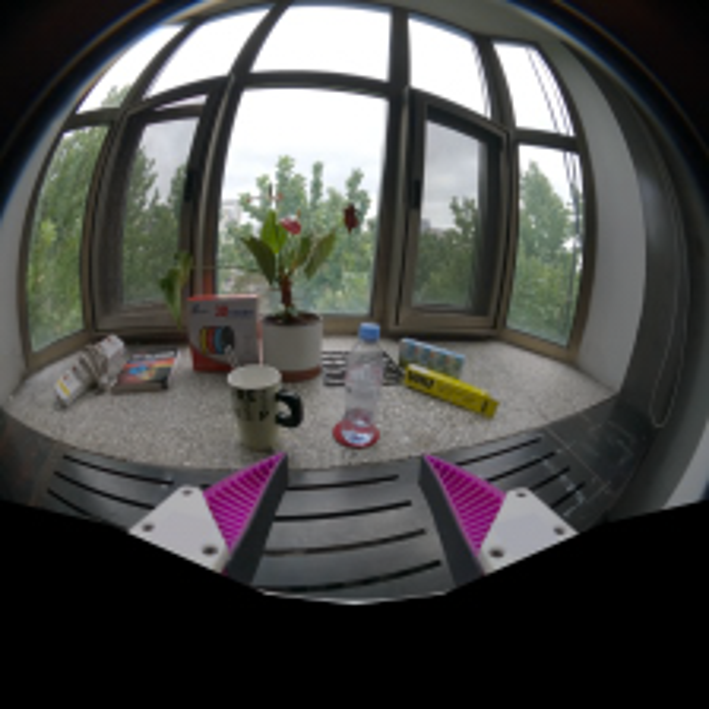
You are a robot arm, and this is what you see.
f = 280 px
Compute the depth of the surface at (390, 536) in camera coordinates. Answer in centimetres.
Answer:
Around 31.3 centimetres.
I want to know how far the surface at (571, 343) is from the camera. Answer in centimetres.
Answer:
Around 100.7 centimetres.
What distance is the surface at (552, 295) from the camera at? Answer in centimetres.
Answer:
Looks like 106.6 centimetres.
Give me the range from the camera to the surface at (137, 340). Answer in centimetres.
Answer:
Around 86.6 centimetres.
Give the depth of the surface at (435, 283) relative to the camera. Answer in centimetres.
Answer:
I'd estimate 114.8 centimetres.
